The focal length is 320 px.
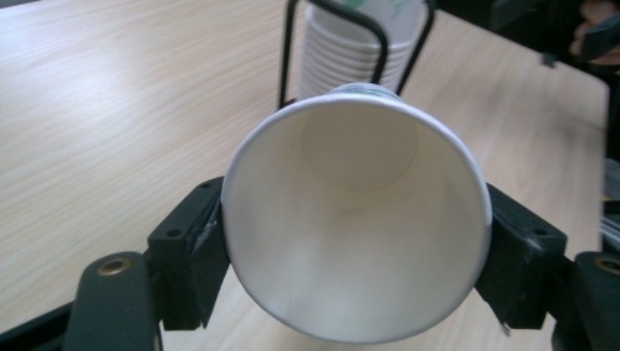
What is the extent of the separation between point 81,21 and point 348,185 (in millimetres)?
377

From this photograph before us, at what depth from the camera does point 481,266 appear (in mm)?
74

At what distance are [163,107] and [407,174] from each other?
23.4 centimetres

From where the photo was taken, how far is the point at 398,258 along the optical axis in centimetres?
9.4

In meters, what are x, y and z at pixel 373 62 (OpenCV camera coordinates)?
(0.038, -0.068, 0.189)

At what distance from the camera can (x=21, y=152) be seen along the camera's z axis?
225 millimetres

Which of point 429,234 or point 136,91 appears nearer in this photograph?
point 429,234

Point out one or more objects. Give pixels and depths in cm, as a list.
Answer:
- cup (358, 220): 11.6 cm

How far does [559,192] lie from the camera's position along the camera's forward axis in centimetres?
29.8

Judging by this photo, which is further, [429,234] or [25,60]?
[25,60]

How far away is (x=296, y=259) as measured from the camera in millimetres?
96

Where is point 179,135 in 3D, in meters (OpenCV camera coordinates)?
(-0.109, -0.034, 0.262)

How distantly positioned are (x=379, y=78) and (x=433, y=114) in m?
0.185

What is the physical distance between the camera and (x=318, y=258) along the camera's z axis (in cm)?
9.9

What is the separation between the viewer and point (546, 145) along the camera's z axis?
1.130 ft

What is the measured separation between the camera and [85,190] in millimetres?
216

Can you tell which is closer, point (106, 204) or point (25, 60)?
point (106, 204)

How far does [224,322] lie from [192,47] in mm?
292
